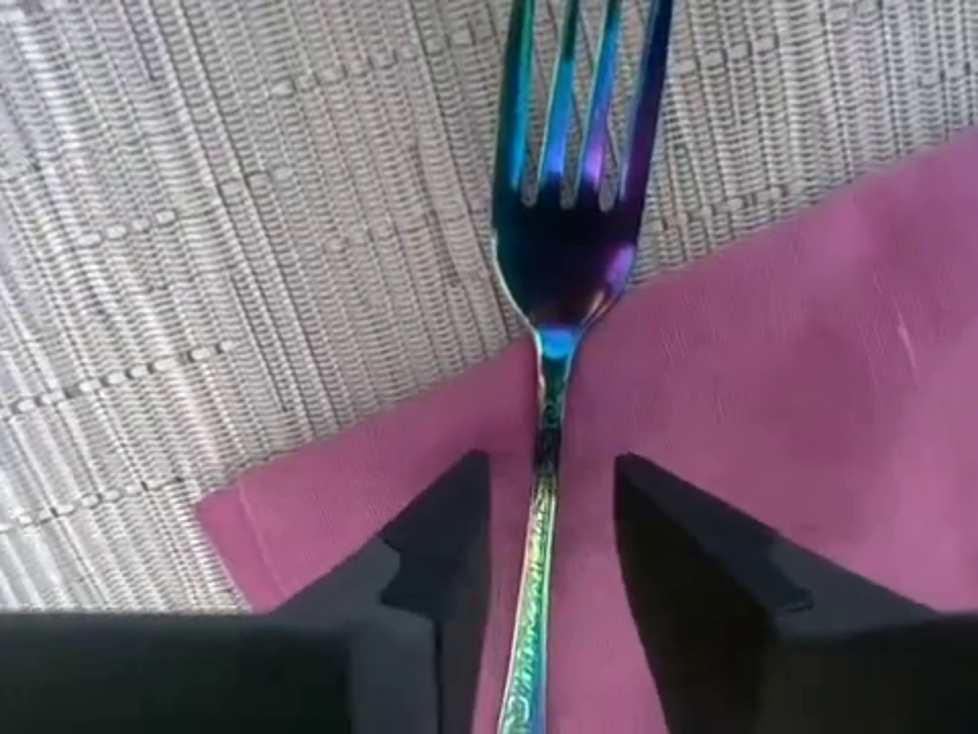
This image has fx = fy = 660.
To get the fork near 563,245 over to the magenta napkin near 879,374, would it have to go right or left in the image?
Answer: right
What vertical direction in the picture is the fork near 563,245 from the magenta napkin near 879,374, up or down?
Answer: up
